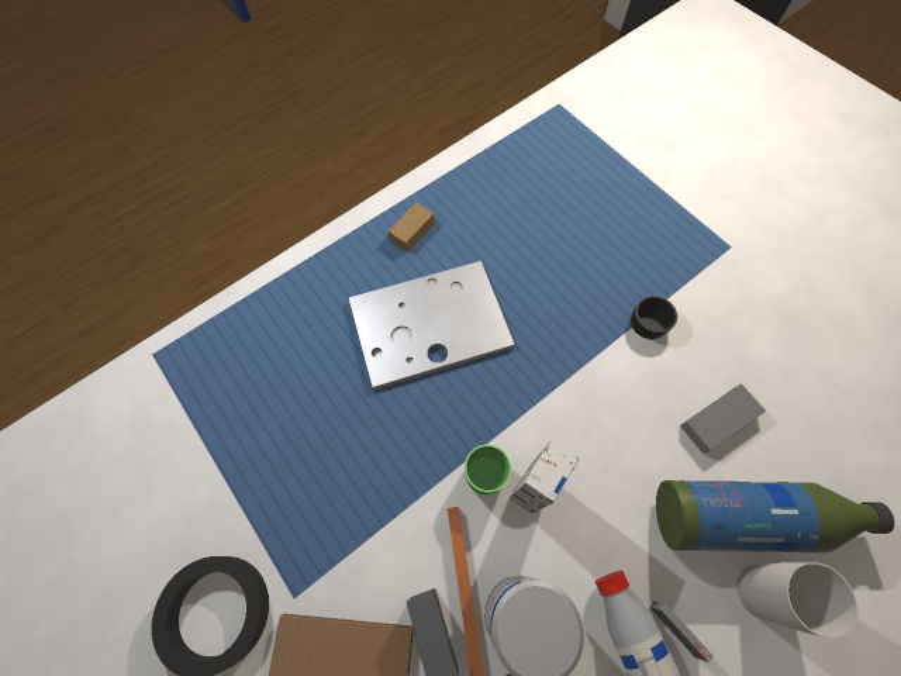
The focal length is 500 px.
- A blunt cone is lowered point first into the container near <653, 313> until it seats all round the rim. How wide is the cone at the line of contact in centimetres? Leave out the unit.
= 4.5
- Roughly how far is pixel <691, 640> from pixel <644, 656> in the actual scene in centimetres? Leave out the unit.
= 5.3
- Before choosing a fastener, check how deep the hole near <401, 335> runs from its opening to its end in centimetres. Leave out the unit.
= 0.4
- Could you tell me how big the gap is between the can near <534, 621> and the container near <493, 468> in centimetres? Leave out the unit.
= 8.1
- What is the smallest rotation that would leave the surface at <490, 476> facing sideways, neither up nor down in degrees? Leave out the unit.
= 90
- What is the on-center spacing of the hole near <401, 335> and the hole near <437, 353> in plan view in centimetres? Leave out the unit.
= 5.0
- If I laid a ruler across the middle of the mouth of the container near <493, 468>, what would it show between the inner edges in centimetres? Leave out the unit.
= 4.4
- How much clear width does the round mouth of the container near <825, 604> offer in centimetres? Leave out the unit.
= 5.5
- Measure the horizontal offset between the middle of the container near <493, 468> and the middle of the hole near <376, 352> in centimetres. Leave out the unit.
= 19.1
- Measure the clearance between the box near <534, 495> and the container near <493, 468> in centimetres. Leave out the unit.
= 1.1
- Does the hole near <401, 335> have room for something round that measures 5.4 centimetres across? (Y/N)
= N
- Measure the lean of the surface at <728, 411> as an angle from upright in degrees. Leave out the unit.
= 90
